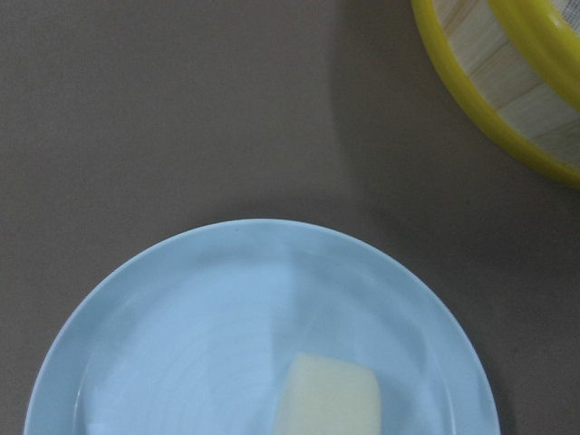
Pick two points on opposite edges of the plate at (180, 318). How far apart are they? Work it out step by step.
Actual size ≈ 15.7 cm
Opposite edges: (62, 327), (459, 327)
Size in pixels = 459 − 62 = 397 px
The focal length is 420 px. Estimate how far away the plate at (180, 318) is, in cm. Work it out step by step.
Depth = focal length × actual size / size in pixels = 420 × 15.7 / 397 = 16.6 cm
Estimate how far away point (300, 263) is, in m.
0.183
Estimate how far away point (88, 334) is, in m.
0.172
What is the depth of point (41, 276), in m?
0.189
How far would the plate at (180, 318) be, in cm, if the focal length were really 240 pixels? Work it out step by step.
Depth = focal length × actual size / size in pixels = 240 × 15.7 / 397 = 9.5 cm
